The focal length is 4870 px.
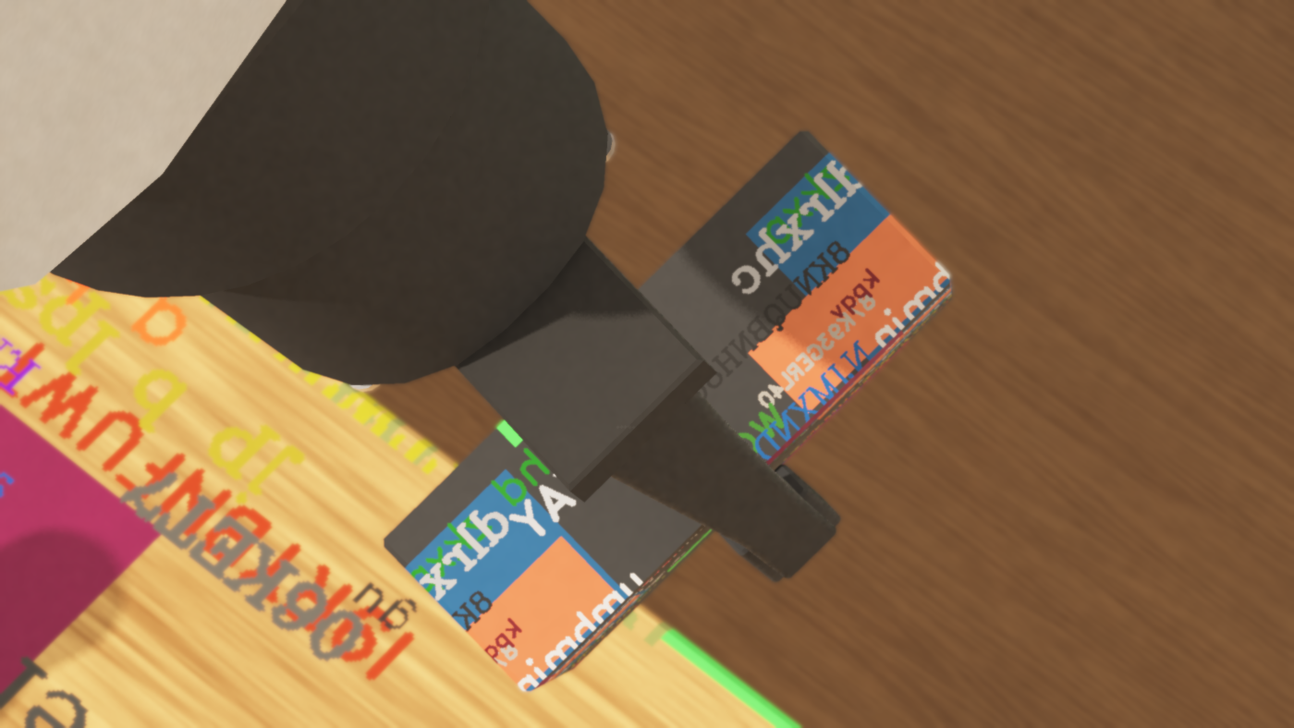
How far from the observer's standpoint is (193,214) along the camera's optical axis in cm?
49.5

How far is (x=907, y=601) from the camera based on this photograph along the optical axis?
1.803m

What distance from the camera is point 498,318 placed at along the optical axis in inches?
22.10

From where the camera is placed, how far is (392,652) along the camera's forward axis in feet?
3.404

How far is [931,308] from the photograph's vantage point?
0.665 m

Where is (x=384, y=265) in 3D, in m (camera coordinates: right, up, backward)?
(-0.029, 0.011, -0.536)

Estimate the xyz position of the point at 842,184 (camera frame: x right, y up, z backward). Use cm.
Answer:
(2.6, 2.4, -64.2)

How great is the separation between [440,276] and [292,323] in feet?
0.057

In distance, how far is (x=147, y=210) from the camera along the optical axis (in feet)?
1.611

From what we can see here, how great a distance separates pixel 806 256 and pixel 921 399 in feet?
3.955

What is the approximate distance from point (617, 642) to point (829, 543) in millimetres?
779

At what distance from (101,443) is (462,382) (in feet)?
2.582

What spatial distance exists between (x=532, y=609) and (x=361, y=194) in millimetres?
146

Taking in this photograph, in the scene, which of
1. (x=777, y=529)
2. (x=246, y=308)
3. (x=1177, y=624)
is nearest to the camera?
(x=246, y=308)

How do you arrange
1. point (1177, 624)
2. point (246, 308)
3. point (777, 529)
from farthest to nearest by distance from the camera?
point (1177, 624) > point (777, 529) > point (246, 308)

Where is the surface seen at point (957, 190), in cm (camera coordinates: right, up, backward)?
(12.0, 6.7, -189.0)

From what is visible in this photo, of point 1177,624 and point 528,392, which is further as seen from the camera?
point 1177,624

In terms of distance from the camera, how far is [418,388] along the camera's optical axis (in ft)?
6.055

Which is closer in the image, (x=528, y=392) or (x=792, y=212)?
(x=528, y=392)

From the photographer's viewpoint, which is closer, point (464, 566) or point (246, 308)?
point (246, 308)

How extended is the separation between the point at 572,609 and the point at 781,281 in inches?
2.02

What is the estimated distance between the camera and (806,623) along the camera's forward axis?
5.901 feet

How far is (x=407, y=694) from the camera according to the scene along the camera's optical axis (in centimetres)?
103.3
